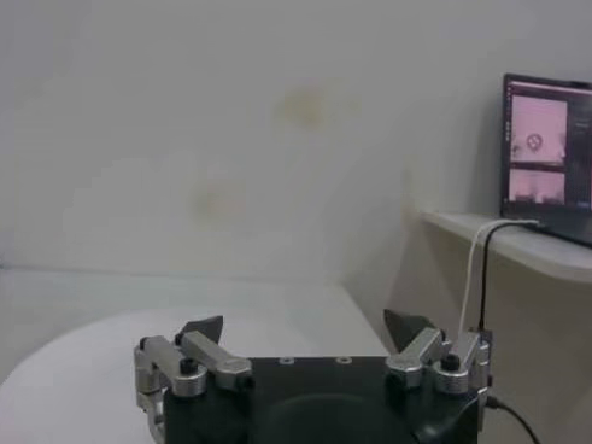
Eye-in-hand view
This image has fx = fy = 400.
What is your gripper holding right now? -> Nothing, it's empty.
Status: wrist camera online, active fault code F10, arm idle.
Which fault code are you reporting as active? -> F10
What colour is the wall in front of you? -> The wall is white, with a few faint yellowish stains.
Let me know the depth of pixel x=502, y=240. Report lengths in centimetres. -> 50.9 centimeters
how far away is pixel x=570, y=139 from the camera in this shot
Report lengths in centimetres. -> 71.1 centimeters
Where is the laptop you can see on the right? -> The laptop is on a white shelf on the wall.
Check which of the spot at x=81, y=363 and pixel x=78, y=244 is farther from the camera. -> pixel x=78, y=244
